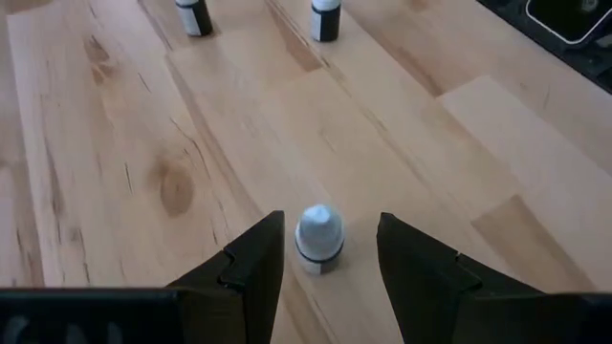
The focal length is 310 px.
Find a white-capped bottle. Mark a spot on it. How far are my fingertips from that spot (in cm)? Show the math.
Where the fingertips would meet: at (337, 229), depth ≈ 11.0 cm
White-capped bottle: at (318, 238), depth ≈ 10.7 cm
Forward = object depth - fingertip depth = 10.7 - 11.0 = -0.3 cm
Right of the fingertips ≈ -0.6 cm
Down from the fingertips ≈ 0.3 cm
Straight-line distance = sqrt(forward^2 + right^2 + down^2) = sqrt((-0.3)^2 + (-0.6)^2 + 0.3^2) = 0.7 cm
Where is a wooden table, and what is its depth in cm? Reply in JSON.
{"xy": [124, 152], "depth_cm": 18.0}
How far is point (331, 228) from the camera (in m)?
0.11
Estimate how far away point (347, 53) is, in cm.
21.4
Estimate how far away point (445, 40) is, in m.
0.22
